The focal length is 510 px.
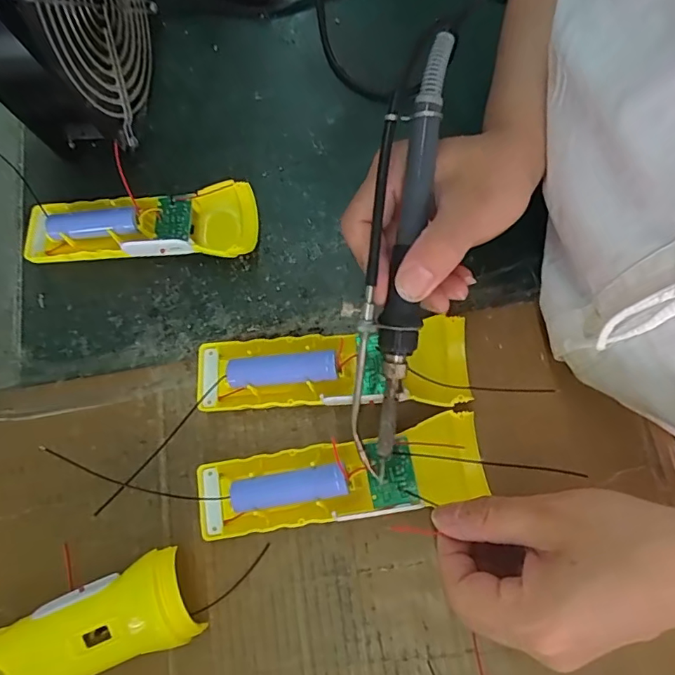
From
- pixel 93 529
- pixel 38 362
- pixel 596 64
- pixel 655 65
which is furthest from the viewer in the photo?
pixel 38 362

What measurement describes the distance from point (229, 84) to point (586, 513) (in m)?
0.359

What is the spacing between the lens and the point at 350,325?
32.9 cm

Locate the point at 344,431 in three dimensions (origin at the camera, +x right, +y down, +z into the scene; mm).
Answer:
(4, 57, 308)

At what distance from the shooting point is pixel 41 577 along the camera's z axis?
288 mm

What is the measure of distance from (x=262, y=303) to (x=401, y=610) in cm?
20.1

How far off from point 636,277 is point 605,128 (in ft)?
0.216

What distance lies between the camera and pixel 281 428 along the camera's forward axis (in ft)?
1.015

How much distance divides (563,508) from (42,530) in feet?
0.929

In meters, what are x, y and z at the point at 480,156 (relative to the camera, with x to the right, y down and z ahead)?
(0.070, -0.088, 0.246)

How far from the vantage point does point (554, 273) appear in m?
0.294

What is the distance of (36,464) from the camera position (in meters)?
0.305

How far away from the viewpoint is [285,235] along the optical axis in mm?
349

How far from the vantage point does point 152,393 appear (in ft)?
1.038

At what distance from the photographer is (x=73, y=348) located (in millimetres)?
330

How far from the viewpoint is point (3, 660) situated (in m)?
0.252

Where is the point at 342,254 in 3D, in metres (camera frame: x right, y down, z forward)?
(0.004, -0.057, 0.344)

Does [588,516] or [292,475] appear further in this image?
[292,475]

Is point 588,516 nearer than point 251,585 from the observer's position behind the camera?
Yes

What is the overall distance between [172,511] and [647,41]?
323 millimetres

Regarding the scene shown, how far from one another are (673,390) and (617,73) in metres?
0.143

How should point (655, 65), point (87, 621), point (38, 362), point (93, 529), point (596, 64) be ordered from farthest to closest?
1. point (38, 362)
2. point (93, 529)
3. point (87, 621)
4. point (596, 64)
5. point (655, 65)

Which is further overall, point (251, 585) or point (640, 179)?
point (251, 585)
